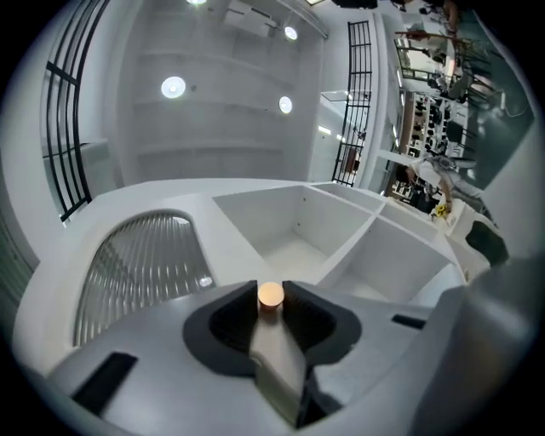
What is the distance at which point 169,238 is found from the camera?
159 millimetres

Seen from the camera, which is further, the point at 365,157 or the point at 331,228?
the point at 365,157

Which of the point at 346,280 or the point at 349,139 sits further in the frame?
the point at 349,139

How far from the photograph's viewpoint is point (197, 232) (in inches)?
7.04

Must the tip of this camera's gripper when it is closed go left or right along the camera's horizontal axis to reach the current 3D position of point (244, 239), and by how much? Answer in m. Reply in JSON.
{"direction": "left", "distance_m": 0.047}

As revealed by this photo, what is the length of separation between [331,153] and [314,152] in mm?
1108

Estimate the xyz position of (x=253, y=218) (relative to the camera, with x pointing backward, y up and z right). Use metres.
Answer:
(-0.445, 0.000, -0.066)

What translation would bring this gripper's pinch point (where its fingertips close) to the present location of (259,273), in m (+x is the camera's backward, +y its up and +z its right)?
(-0.021, -0.006, -0.022)

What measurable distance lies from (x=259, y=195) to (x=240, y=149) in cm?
454.2

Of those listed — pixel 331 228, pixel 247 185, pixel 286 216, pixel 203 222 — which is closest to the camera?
pixel 203 222

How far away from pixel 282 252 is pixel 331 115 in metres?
6.494

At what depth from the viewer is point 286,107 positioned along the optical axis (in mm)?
3774

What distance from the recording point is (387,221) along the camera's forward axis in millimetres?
319

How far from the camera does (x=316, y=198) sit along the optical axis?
20.20 inches

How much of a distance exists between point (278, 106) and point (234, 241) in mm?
5605

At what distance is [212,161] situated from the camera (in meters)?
3.807

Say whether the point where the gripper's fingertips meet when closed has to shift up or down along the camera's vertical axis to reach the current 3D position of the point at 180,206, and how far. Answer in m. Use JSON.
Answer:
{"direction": "up", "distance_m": 0.079}

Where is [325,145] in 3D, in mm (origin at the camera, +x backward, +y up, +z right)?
(-5015, 3259, 2379)

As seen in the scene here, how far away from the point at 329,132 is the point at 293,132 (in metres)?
1.790

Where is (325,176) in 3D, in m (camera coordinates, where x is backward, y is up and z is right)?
(-5.865, 2.048, 2.625)

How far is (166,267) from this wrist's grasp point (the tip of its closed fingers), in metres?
0.130

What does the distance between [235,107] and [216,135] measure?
1151 millimetres

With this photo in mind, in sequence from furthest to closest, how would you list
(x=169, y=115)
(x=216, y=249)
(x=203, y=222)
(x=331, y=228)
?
(x=169, y=115) > (x=331, y=228) > (x=203, y=222) > (x=216, y=249)

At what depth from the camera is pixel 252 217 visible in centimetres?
44.0

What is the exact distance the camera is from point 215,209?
0.817ft

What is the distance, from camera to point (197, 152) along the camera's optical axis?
3441 mm
